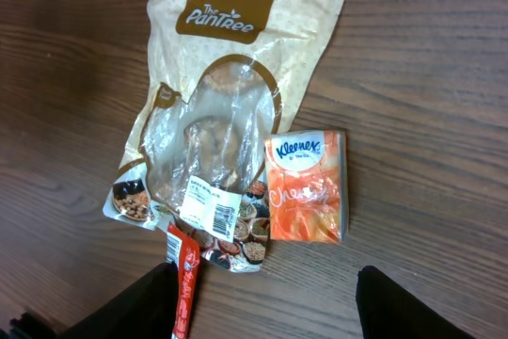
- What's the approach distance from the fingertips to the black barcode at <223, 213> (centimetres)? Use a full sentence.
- The fingertips would draw even with the black barcode at <223, 213> after a forward move of 12 cm.
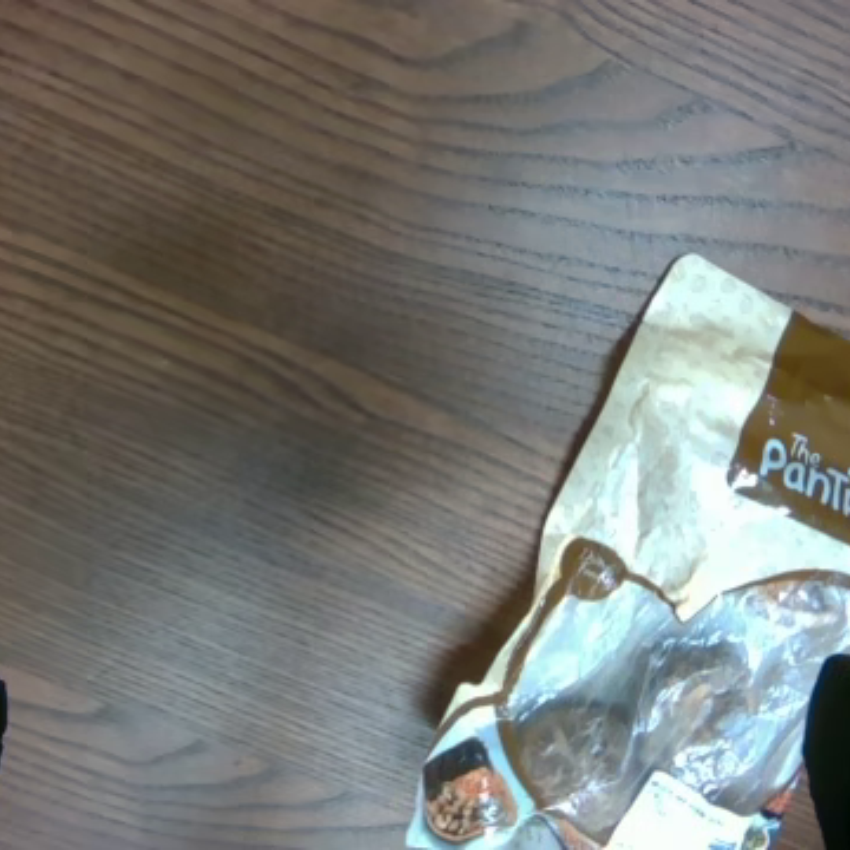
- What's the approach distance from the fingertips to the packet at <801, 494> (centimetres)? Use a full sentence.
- The fingertips would draw even with the packet at <801, 494> after a forward move of 14 cm.
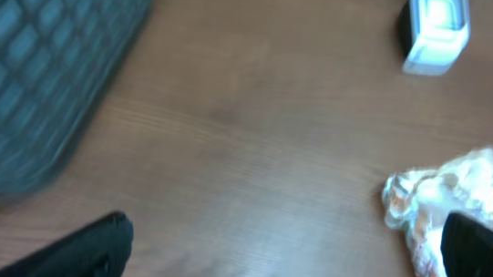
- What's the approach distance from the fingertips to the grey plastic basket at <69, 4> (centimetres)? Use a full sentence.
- The fingertips would draw even with the grey plastic basket at <69, 4> after a forward move of 20 cm.
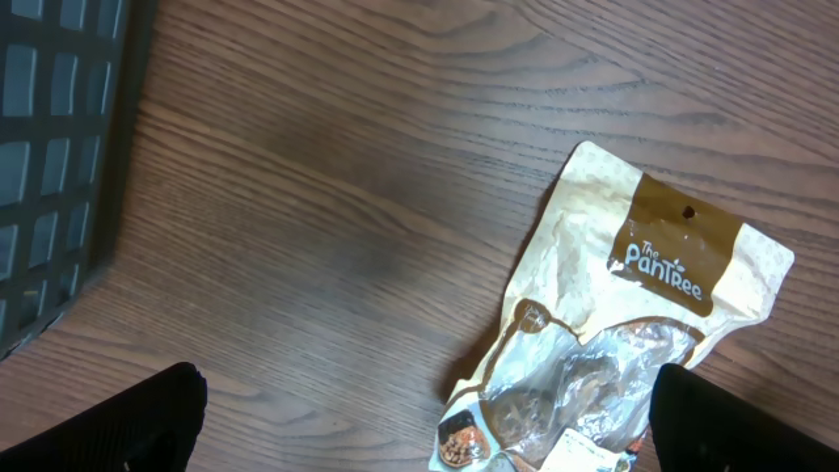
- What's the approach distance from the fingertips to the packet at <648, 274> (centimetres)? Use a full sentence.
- The fingertips would draw even with the packet at <648, 274> after a forward move of 14 cm.
